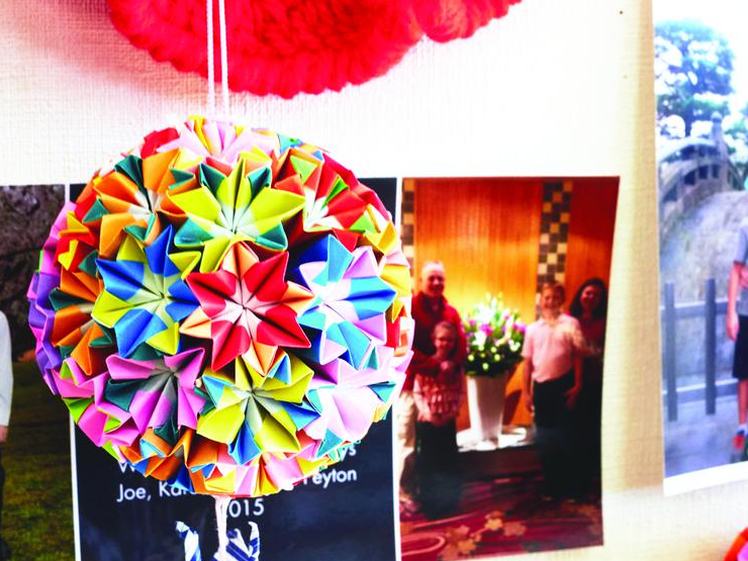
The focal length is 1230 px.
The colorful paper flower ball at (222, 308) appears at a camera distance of two hundred fifty-six millimetres.
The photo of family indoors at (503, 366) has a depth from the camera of three hundred sixty-three millimetres.
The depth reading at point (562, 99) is three hundred sixty-three millimetres.
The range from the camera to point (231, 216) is two hundred sixty millimetres.
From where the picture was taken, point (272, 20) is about three hundred nineteen millimetres away.
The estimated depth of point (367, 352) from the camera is two hundred sixty-four millimetres.
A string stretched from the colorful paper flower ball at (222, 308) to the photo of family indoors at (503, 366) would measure one hundred thirty-one millimetres.
